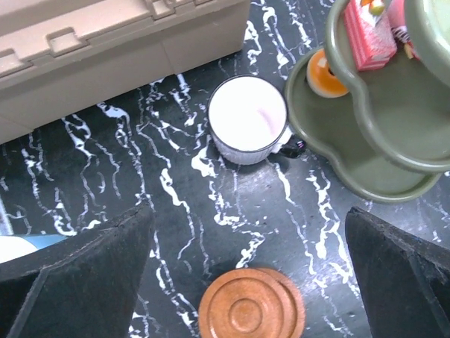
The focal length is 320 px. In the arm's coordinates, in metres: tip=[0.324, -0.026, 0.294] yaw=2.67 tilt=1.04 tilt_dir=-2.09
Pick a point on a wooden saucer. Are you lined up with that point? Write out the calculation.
Wooden saucer: pixel (244, 310)
Spot straight below the gripper: (235, 218)
Offset right in the image: about 0.010 m
Offset up in the image: about -0.108 m
Image right, in the arm's axes = (cos(yaw), sin(yaw)) = (cos(2.67), sin(2.67)) = (-0.891, 0.454)
Image up, in the arm's axes = (-sin(yaw), cos(yaw)) = (-0.454, -0.891)
Move = offset right * image right + offset up * image up = 0.010 * (-0.891, 0.454) + (-0.108) * (-0.454, -0.891) = (0.040, 0.101) m
New position = tip + move = (0.324, -0.026) + (0.040, 0.101) = (0.364, 0.075) m
Length of the move = sqrt(0.040^2 + 0.101^2) = 0.109 m
Lined up (within 0.02 m)? 0.109 >= 0.02, so no
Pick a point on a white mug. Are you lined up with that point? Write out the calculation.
White mug: pixel (251, 133)
Spot straight below the gripper: (235, 218)
Offset right in the image: about 0.014 m
Offset up in the image: about 0.089 m
Image right, in the arm's axes = (cos(yaw), sin(yaw)) = (cos(2.67), sin(2.67)) = (-0.891, 0.454)
Image up, in the arm's axes = (-sin(yaw), cos(yaw)) = (-0.454, -0.891)
Move = offset right * image right + offset up * image up = 0.014 * (-0.891, 0.454) + 0.089 * (-0.454, -0.891) = (-0.053, -0.073) m
New position = tip + move = (0.324, -0.026) + (-0.053, -0.073) = (0.271, -0.099) m
Length of the move = sqrt((-0.053)^2 + (-0.073)^2) = 0.090 m
Lined up (within 0.02 m)? 0.090 >= 0.02, so no
